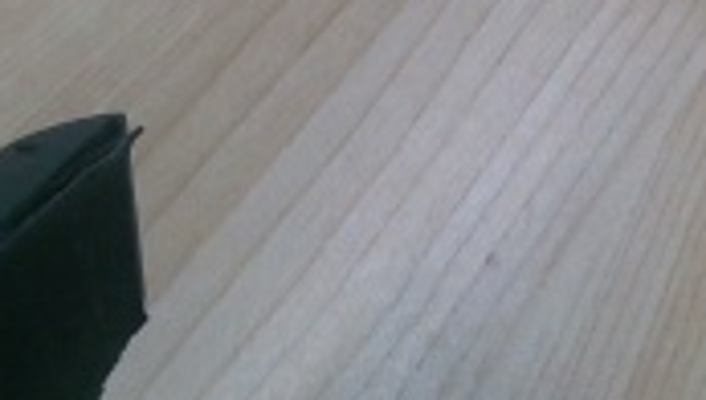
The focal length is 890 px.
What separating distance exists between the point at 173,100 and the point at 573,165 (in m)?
0.079

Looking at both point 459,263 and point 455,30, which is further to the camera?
point 455,30

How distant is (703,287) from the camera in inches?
5.91

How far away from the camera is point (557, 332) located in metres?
0.149

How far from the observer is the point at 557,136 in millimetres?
165

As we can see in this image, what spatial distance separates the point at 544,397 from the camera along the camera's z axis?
14.5 centimetres

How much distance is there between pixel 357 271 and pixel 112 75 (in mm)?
66

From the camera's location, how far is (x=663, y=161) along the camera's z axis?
0.161m

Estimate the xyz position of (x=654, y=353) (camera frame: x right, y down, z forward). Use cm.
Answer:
(5.0, 2.5, 14.6)

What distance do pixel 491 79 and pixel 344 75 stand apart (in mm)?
29

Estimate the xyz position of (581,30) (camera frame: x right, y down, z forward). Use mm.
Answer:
(47, -35, 175)

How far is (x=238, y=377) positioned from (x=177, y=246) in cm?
2.7

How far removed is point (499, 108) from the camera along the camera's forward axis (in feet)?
0.555

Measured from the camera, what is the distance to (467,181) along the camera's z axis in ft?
0.534

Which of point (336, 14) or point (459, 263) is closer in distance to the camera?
point (459, 263)

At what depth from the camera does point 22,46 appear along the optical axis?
0.608 feet

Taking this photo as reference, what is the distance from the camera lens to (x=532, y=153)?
164 millimetres

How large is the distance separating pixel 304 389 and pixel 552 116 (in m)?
0.068

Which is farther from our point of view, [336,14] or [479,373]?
[336,14]

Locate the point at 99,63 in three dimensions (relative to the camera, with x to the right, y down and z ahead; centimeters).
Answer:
(-5.1, -2.8, 18.1)
